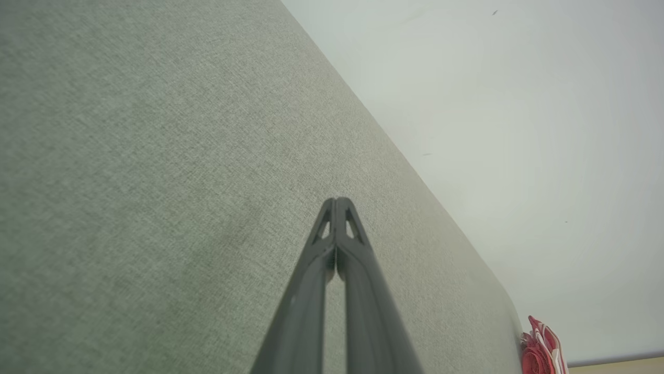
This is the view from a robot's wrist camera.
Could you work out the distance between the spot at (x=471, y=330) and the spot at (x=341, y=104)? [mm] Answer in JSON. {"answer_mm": 358}
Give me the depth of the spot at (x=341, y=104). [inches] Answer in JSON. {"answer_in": 13.8}
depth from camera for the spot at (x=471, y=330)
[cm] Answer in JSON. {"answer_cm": 33.3}
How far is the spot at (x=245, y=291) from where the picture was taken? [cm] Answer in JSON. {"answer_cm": 13.6}
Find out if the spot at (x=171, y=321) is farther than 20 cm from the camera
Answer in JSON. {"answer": false}
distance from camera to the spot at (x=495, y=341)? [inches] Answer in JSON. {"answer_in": 15.5}
